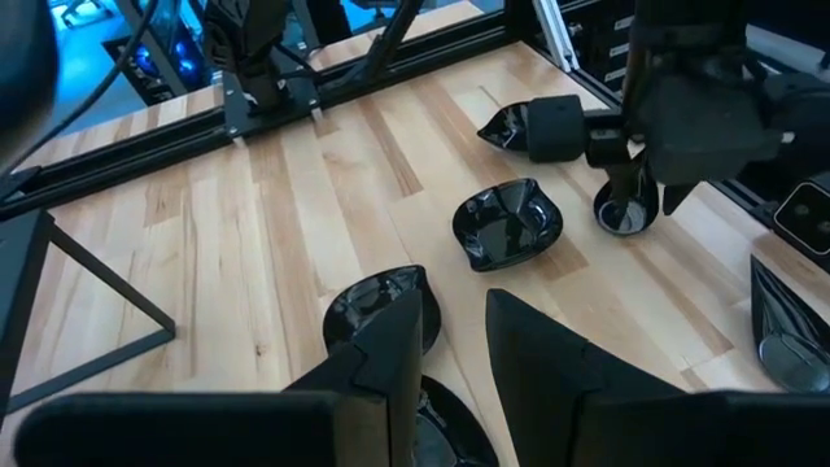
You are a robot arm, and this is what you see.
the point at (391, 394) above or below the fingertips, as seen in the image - below
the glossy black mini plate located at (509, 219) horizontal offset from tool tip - 7 cm right
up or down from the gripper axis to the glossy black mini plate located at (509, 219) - down
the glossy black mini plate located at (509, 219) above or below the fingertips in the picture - above
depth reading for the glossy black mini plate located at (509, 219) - 36 cm
